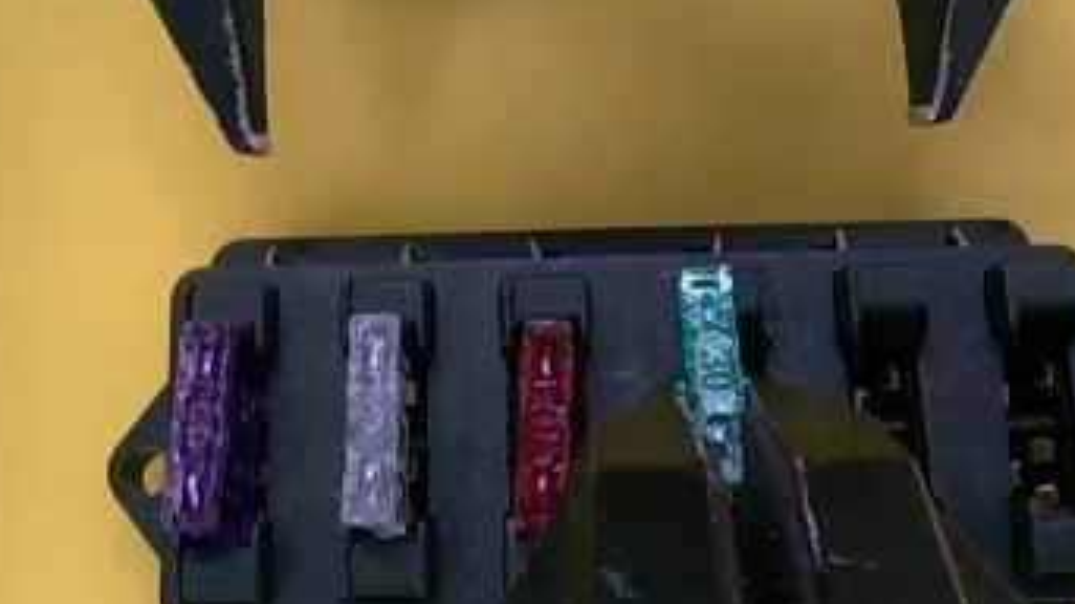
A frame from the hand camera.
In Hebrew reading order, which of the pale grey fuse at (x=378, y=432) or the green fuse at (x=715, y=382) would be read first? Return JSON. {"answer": "the green fuse"}
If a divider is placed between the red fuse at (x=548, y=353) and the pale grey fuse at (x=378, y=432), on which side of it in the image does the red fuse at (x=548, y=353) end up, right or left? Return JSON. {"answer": "right"}
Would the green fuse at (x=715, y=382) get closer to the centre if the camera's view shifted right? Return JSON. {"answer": "yes"}
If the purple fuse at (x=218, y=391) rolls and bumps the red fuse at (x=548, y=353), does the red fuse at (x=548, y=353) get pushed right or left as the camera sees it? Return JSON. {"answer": "right"}
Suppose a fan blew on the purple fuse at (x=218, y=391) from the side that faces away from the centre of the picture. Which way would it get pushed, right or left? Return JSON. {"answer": "right"}
